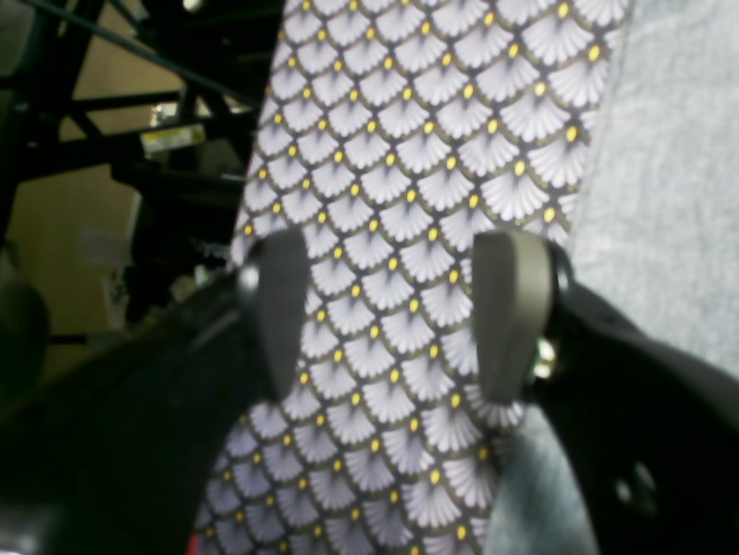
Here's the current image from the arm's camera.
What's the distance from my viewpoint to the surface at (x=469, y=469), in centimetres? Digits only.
20.2
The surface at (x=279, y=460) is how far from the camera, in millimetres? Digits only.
266
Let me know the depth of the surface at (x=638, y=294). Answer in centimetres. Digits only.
17.3
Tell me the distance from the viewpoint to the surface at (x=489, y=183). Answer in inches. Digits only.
8.4
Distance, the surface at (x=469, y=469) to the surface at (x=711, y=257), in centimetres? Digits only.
14.2
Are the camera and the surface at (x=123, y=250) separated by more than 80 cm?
Yes.
